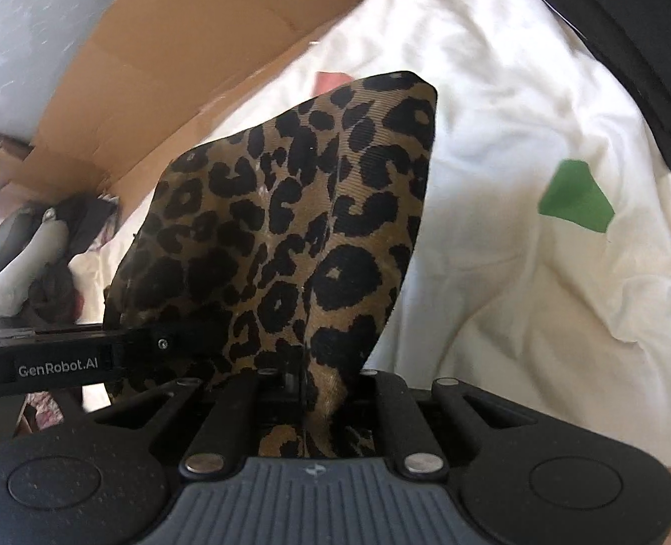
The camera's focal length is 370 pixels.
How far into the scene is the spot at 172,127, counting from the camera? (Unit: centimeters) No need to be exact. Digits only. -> 55
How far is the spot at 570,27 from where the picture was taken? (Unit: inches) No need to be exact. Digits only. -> 8
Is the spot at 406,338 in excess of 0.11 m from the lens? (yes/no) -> Yes.
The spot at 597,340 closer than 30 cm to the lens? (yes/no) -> Yes.
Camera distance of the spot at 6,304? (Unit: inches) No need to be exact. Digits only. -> 20
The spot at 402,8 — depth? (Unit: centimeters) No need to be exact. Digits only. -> 27
